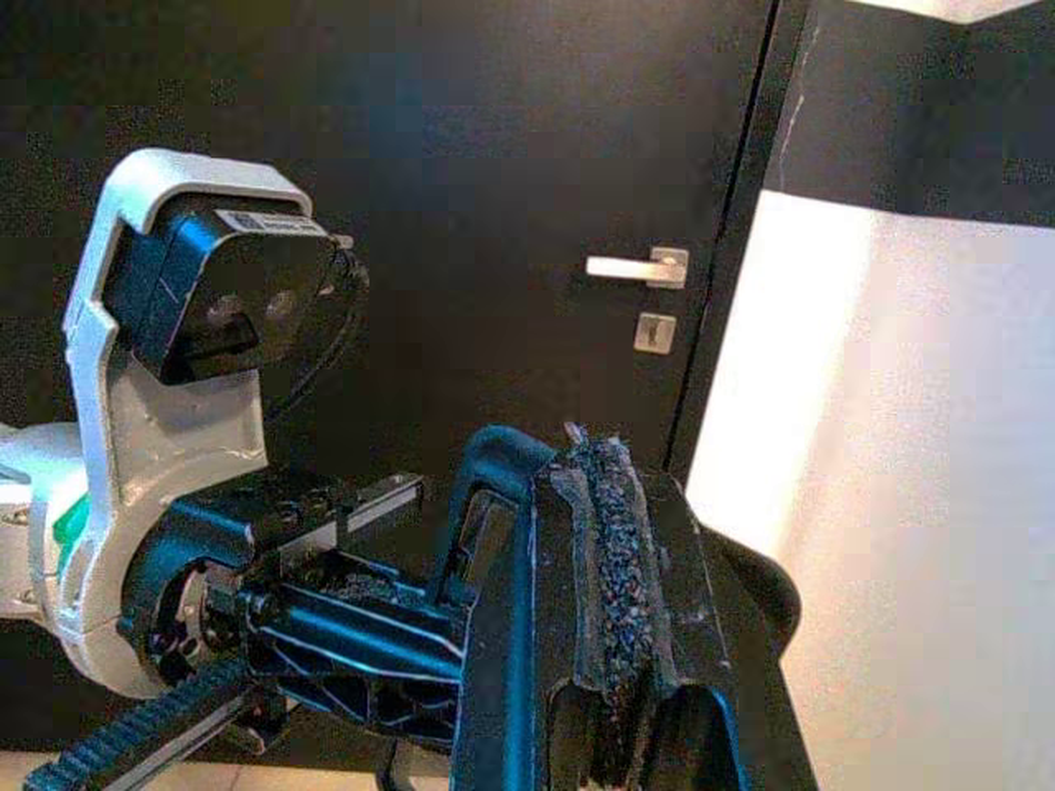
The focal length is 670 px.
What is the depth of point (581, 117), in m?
0.814
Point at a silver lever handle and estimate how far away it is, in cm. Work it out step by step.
Pixel: (668, 267)
Edge pixels: (587, 261), (685, 269)
Size in the image = √((685 − 587)² + (269 − 261)²) = 98 px
Actual size ≈ 12.8 cm
Depth = focal length × actual size / size in the image = 670 × 12.8 / 98 = 87.5 cm
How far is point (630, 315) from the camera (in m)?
0.879
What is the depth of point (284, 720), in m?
0.145
